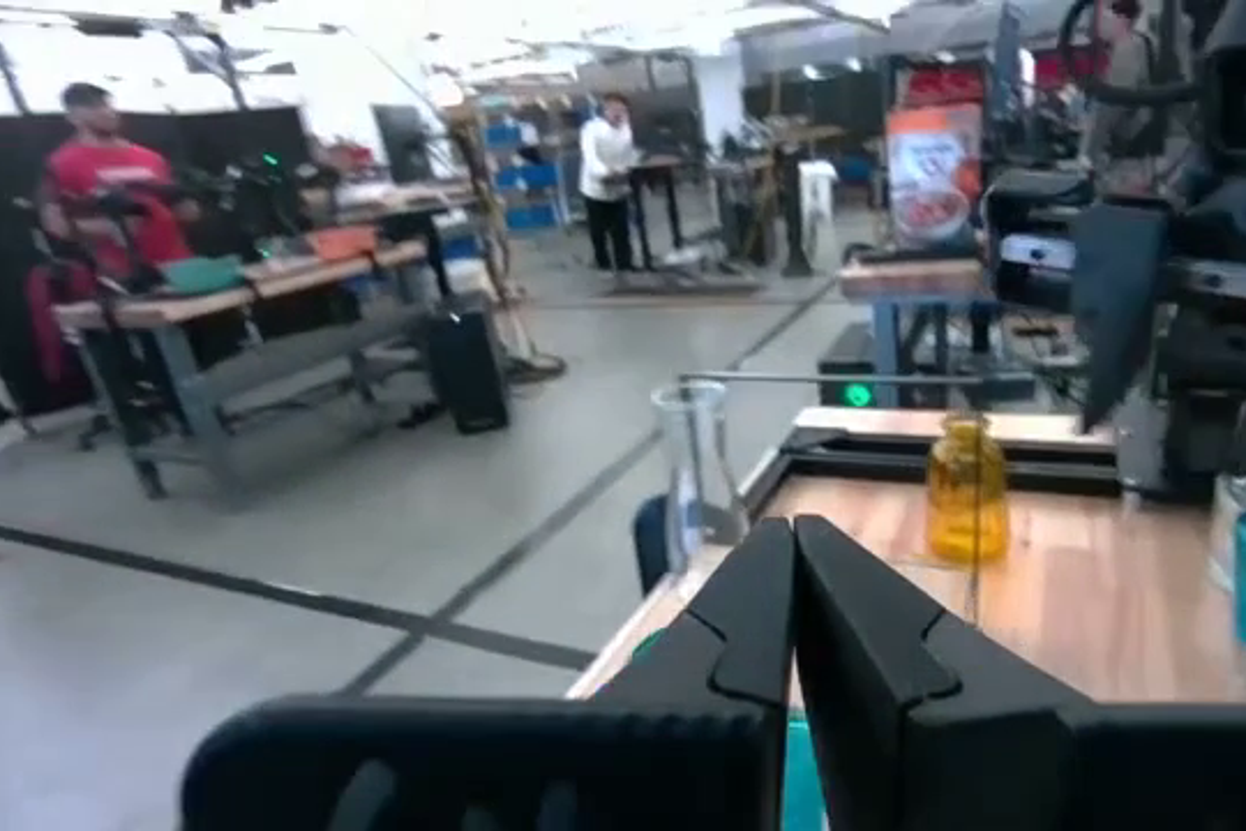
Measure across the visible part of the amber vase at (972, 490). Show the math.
Actual size ≈ 5.9 cm
Endpoints: (928, 490), (1007, 490)
Size in the image = 1007 − 928 = 79 px
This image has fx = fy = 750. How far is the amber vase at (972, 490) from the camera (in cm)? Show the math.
Distance from the camera = focal length × actual size / size in the image = 750 × 5.9 / 79 = 56.0 cm
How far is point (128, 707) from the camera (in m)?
1.887
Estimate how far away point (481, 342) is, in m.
3.378
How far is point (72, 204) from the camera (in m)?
2.984
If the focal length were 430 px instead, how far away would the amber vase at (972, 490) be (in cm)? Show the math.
Distance from the camera = focal length × actual size / size in the image = 430 × 5.9 / 79 = 32.1 cm
